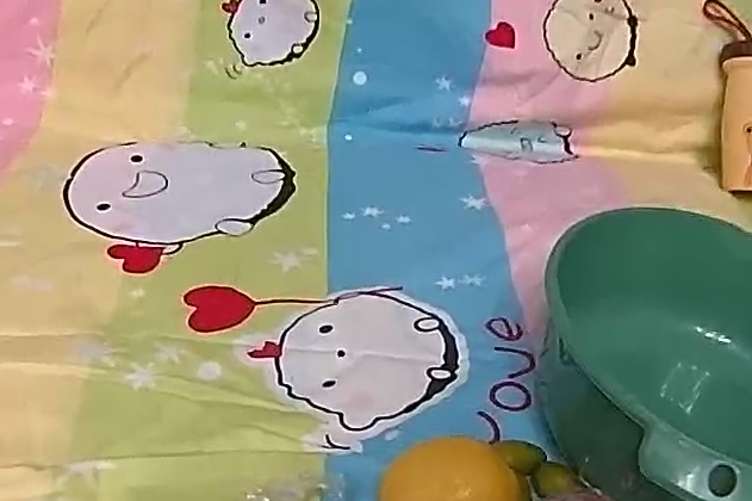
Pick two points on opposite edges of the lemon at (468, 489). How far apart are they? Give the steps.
Real size ≈ 6.2 cm
Opposite edges: (377, 497), (526, 485)
Size in pixels = √((526 − 377)² + (497 − 485)²) = 149 px
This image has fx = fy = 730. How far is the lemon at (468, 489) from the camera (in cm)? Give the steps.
Distance from the camera = focal length × real size ÷ size in pixels = 730 × 6.2 ÷ 149 = 30.4 cm
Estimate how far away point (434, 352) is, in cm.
40.6
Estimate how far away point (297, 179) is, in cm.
53.2
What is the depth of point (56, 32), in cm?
55.4
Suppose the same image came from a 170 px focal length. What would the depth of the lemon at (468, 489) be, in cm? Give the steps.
Distance from the camera = focal length × real size ÷ size in pixels = 170 × 6.2 ÷ 149 = 7.1 cm
